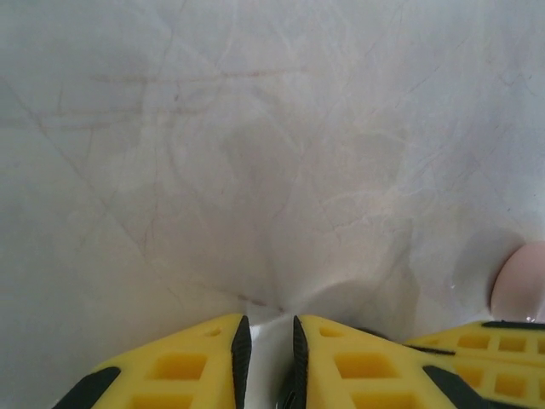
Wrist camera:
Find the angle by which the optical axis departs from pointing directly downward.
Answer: Approximately 34°
